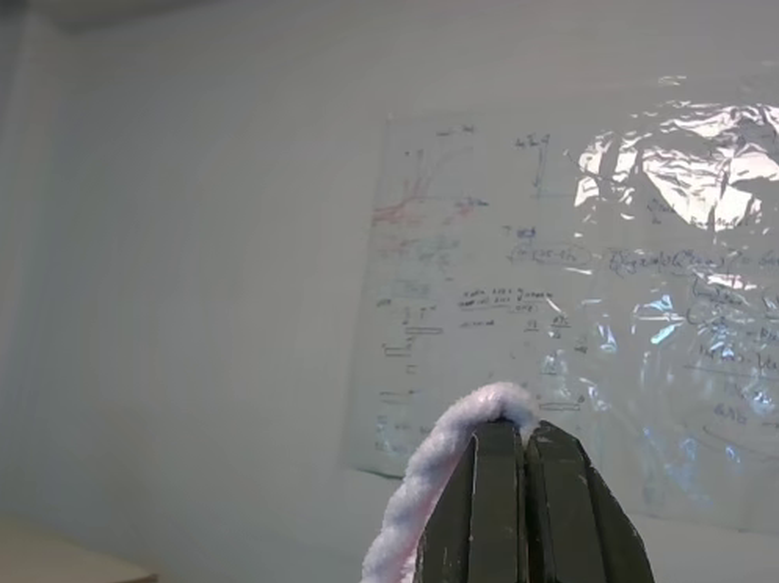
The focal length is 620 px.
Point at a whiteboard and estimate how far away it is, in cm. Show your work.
Pixel: (710, 267)
Opposite edges: (655, 85), (655, 514)
Apparent size = 514 - 85 = 429 px
True size ≈ 81.2 cm
Depth = focal length · true size / apparent size = 620 · 81.2 / 429 = 117.4 cm
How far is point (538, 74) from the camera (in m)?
1.292
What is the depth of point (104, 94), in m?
1.912
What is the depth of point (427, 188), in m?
1.380
